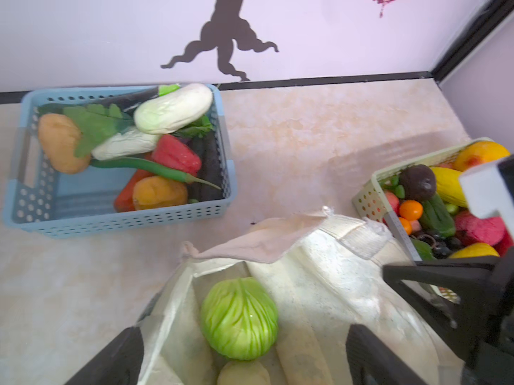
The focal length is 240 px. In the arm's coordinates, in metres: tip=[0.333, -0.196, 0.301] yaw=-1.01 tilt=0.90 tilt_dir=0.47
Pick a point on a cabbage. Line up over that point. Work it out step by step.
Cabbage: pixel (237, 309)
Where the gripper would land: (221, 330)
Gap right in the image: about 0.019 m
Gap up in the image: about 0.021 m
Image right, in the arm's axes = (cos(yaw), sin(yaw)) = (cos(-1.01), sin(-1.01)) = (0.532, -0.847)
Image up, in the arm's axes = (-sin(yaw), cos(yaw)) = (0.847, 0.532)
Move = gap right * image right + gap up * image up = 0.019 * (0.532, -0.847) + 0.021 * (0.847, 0.532) = (0.028, -0.005) m
Goal = tip + move = (0.333, -0.196) + (0.028, -0.005) = (0.361, -0.201) m
Distance to move = sqrt(0.028^2 + (-0.005)^2) = 0.028 m
Lined up already (within 0.02 m)? 0.028 >= 0.02, so no
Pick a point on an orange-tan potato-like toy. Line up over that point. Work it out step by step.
Orange-tan potato-like toy: pixel (58, 130)
Where the gripper would land: (221, 330)
Gap right in the image: about -0.244 m
Gap up in the image: about 0.249 m
Image right, in the arm's axes = (cos(yaw), sin(yaw)) = (cos(-1.01), sin(-1.01)) = (0.532, -0.847)
Image up, in the arm's axes = (-sin(yaw), cos(yaw)) = (0.847, 0.532)
Move = gap right * image right + gap up * image up = -0.244 * (0.532, -0.847) + 0.249 * (0.847, 0.532) = (0.081, 0.339) m
Goal = tip + move = (0.333, -0.196) + (0.081, 0.339) = (0.414, 0.143) m
Distance to move = sqrt(0.081^2 + 0.339^2) = 0.349 m
Lined up already (within 0.02 m)? 0.349 >= 0.02, so no
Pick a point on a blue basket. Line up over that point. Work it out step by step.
Blue basket: pixel (61, 206)
Where the gripper would land: (221, 330)
Gap right in the image: about -0.258 m
Gap up in the image: about 0.168 m
Image right, in the arm's axes = (cos(yaw), sin(yaw)) = (cos(-1.01), sin(-1.01)) = (0.532, -0.847)
Image up, in the arm's axes = (-sin(yaw), cos(yaw)) = (0.847, 0.532)
Move = gap right * image right + gap up * image up = -0.258 * (0.532, -0.847) + 0.168 * (0.847, 0.532) = (0.005, 0.308) m
Goal = tip + move = (0.333, -0.196) + (0.005, 0.308) = (0.338, 0.112) m
Distance to move = sqrt(0.005^2 + 0.308^2) = 0.308 m
Lined up already (within 0.02 m)? 0.308 >= 0.02, so no
